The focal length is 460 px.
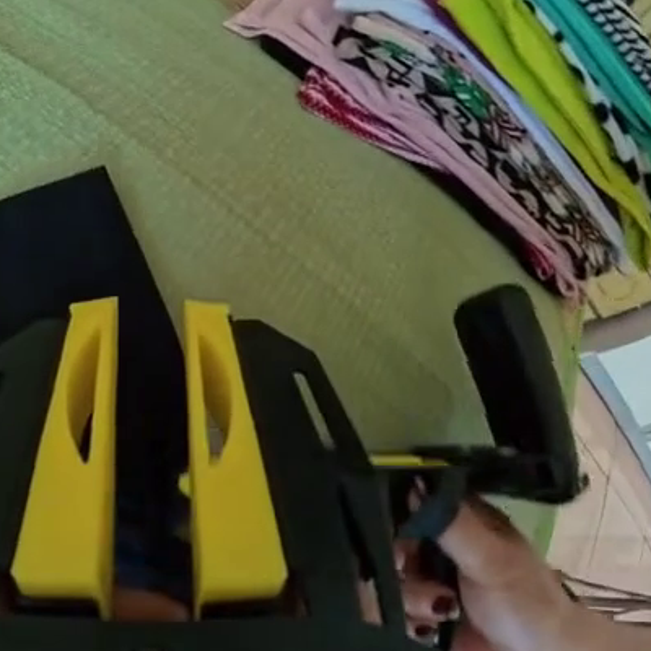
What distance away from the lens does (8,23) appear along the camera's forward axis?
0.890 feet

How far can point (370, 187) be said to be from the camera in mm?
437

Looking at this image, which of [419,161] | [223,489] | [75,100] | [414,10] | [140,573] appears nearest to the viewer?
[223,489]

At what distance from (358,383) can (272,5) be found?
1.302ft

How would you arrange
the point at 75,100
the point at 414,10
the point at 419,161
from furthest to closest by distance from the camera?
the point at 419,161, the point at 414,10, the point at 75,100

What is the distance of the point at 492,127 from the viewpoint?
1.447 ft

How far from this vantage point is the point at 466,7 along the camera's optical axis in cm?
34.5

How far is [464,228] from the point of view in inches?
20.07

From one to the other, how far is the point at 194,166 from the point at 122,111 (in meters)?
0.073

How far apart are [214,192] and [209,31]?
0.649ft

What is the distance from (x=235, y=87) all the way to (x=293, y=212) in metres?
0.134

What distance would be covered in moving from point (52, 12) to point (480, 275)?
49.3cm

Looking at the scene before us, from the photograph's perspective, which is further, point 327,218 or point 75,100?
point 327,218

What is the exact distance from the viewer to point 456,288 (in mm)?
467

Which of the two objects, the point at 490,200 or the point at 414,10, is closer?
the point at 414,10

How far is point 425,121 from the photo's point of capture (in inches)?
17.90

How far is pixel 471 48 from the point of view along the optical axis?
0.383 m

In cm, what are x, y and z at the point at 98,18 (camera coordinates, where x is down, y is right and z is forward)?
(-28.3, -18.0, 32.3)

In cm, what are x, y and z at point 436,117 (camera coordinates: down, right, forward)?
(-20.5, 12.5, 45.2)

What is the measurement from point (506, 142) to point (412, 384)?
0.865 ft

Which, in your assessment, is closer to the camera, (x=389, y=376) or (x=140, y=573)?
(x=140, y=573)

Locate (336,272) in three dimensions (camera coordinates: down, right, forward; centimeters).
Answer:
(-4.3, 0.9, 37.8)

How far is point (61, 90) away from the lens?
0.928 ft
